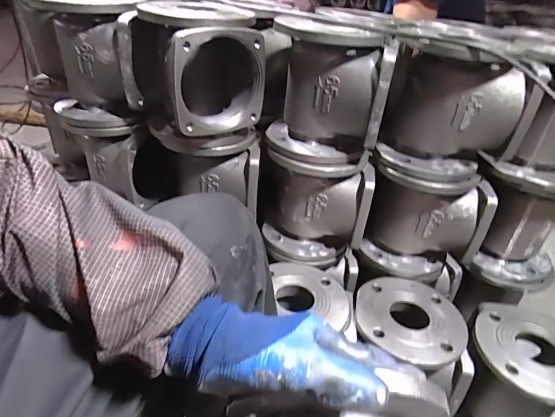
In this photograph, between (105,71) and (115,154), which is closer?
(105,71)

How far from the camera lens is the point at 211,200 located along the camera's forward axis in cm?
39.0

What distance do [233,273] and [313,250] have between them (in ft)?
1.27

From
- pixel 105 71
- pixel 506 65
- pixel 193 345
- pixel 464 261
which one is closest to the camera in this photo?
pixel 193 345

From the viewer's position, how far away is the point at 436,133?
2.048 feet

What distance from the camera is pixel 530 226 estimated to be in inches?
27.40

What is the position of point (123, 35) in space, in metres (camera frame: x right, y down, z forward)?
(-0.234, -0.263, 0.589)

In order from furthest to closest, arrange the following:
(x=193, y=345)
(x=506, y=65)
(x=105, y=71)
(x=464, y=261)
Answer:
(x=464, y=261)
(x=105, y=71)
(x=506, y=65)
(x=193, y=345)

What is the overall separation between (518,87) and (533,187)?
6.22 inches

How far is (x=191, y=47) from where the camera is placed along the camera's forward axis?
20.32 inches

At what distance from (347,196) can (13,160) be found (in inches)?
19.89

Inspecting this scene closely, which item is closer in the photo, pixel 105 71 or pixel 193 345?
pixel 193 345

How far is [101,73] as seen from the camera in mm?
625

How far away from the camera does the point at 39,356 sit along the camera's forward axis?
0.955 ft

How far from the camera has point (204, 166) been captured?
0.67m

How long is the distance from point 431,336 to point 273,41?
1.931 feet

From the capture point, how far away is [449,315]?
625 millimetres

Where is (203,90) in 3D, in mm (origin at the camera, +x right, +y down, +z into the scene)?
(-130, -208, 680)

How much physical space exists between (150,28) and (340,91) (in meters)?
0.38

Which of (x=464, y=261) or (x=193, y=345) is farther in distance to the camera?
(x=464, y=261)

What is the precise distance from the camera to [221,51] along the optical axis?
582 millimetres

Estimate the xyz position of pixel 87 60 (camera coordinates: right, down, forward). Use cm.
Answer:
(-30.3, -23.5, 61.7)

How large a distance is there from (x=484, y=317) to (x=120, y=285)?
1.936 feet
